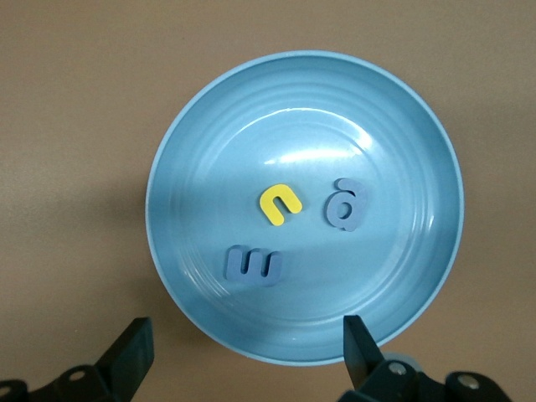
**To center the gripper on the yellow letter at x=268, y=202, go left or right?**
right

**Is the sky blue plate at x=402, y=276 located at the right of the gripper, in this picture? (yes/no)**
yes

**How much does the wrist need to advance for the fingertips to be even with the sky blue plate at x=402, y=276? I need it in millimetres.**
55 millimetres

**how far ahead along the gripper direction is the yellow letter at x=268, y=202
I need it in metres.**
0.053 metres

